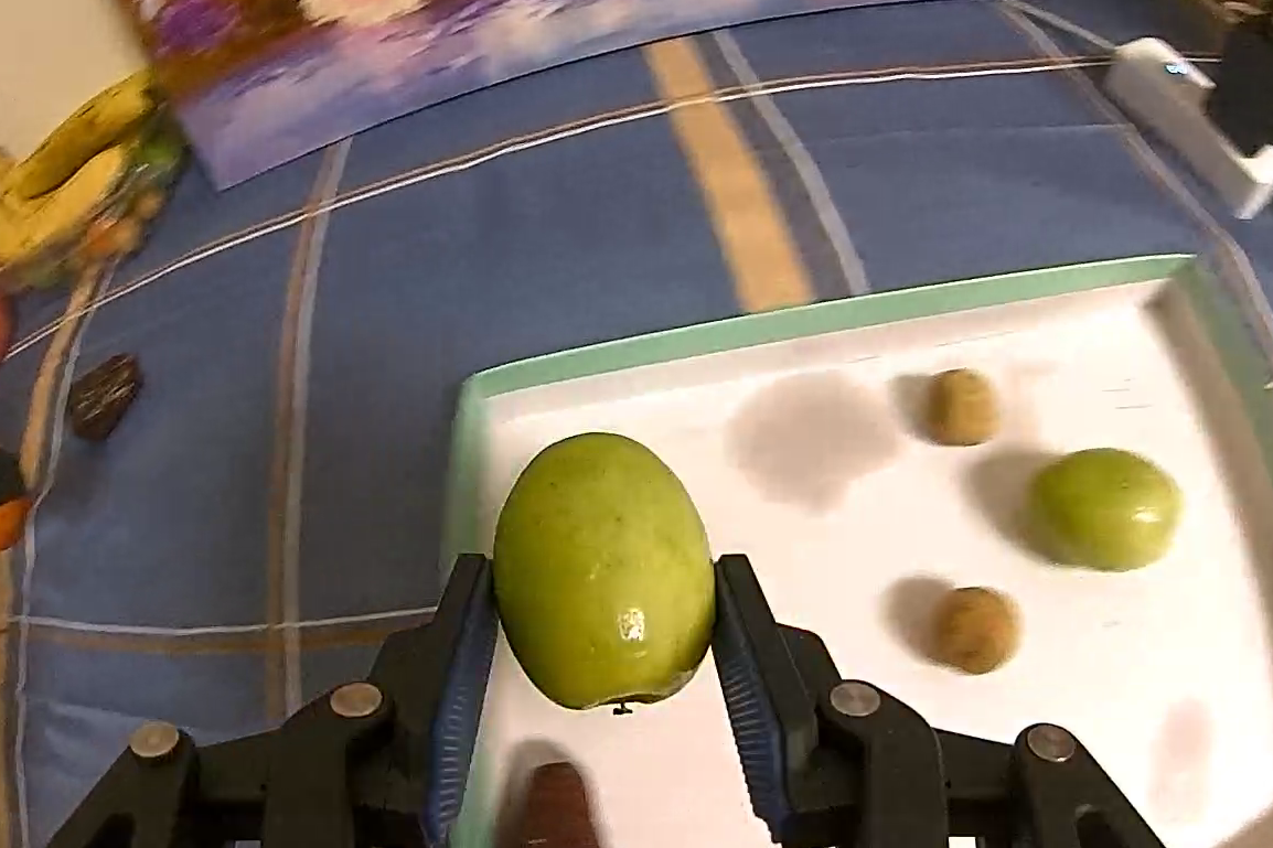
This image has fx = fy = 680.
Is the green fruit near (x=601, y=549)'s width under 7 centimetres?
yes
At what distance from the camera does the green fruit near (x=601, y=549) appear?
Its depth is about 10.1 centimetres.
